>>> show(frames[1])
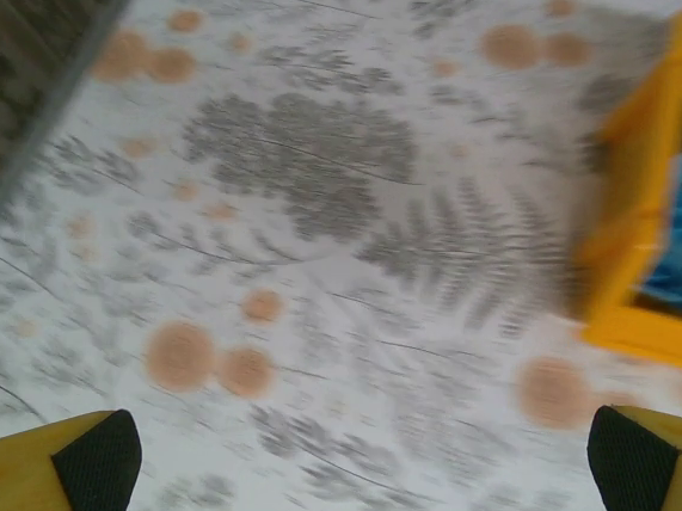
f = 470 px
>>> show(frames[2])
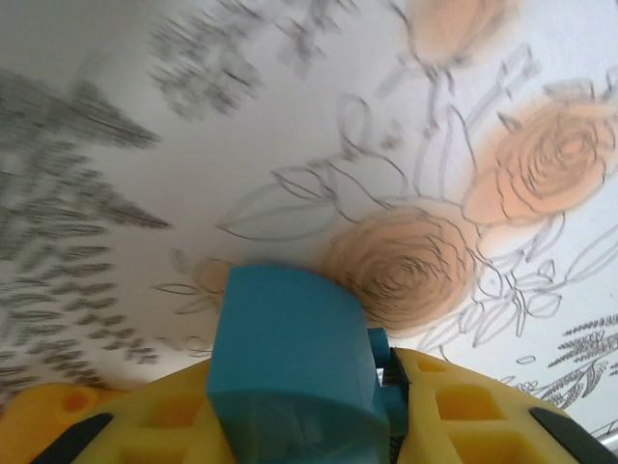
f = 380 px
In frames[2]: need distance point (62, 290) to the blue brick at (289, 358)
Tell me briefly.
The distance is about 6.1 centimetres.
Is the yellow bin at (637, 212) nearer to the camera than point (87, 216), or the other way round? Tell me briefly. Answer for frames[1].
The yellow bin at (637, 212) is in front.
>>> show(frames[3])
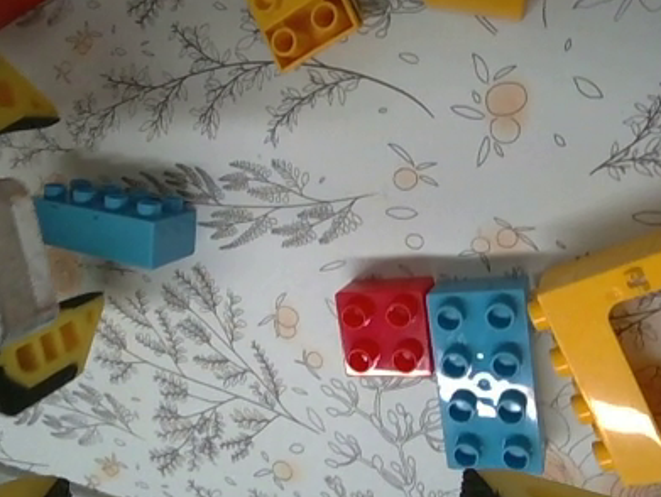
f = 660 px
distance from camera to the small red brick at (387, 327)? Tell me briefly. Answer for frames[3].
I'd estimate 23.5 centimetres.
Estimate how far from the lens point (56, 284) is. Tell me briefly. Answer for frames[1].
Depth: 28.7 centimetres.
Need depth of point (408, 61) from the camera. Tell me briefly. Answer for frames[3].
Close to 23.3 centimetres.
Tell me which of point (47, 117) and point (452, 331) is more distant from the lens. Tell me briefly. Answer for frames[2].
Farther: point (452, 331)
